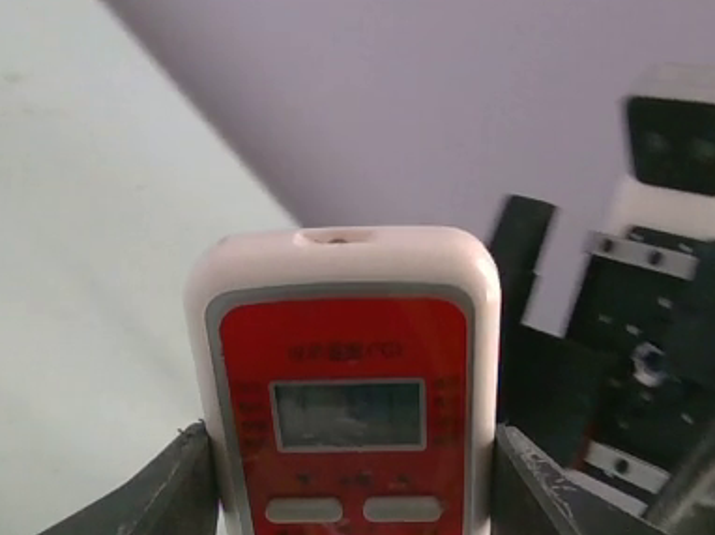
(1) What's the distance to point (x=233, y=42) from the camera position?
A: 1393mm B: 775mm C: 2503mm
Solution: B
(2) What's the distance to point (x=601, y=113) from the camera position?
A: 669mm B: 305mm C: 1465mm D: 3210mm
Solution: A
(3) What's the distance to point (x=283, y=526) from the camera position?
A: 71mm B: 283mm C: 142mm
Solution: C
